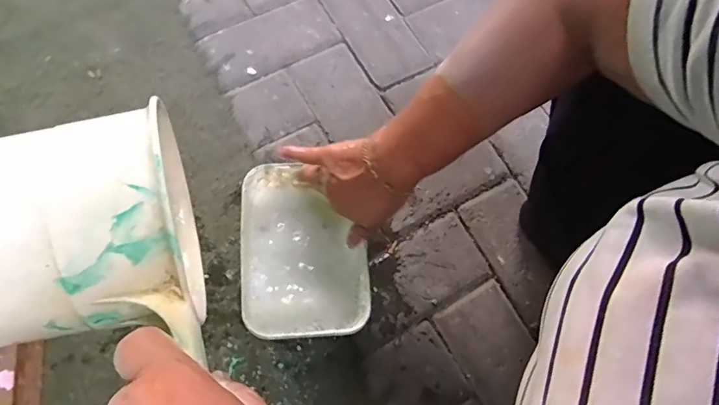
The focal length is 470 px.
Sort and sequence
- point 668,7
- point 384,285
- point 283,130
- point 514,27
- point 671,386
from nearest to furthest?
point 671,386 < point 668,7 < point 514,27 < point 384,285 < point 283,130

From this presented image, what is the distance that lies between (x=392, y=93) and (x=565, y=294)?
51.0 centimetres

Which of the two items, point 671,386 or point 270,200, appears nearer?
point 671,386

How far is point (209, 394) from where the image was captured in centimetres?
18.3

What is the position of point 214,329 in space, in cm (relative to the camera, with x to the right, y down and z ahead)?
(-17.6, 15.4, 56.4)

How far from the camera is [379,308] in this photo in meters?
0.597

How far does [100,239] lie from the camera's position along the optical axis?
9.26 inches

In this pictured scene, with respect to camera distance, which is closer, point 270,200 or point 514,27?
point 514,27

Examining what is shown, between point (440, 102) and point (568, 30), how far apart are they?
0.107m

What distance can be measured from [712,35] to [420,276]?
45.1 centimetres

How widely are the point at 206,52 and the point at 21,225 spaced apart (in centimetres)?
53.2

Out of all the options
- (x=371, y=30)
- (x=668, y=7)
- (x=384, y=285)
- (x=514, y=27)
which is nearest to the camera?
(x=668, y=7)

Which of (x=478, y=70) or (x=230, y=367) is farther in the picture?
(x=230, y=367)

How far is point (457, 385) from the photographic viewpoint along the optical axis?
1.905ft

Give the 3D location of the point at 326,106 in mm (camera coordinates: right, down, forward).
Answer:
(-48, -143, 689)

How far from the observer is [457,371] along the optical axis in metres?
0.585

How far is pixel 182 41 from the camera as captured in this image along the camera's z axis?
705mm

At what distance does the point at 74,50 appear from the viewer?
0.686 metres

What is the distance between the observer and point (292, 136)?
66.2 centimetres

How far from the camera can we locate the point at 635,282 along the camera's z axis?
218 mm

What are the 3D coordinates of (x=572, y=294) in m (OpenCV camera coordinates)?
(0.110, 0.047, 0.240)

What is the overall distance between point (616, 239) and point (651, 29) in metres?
0.108

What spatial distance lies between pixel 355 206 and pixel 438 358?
248mm
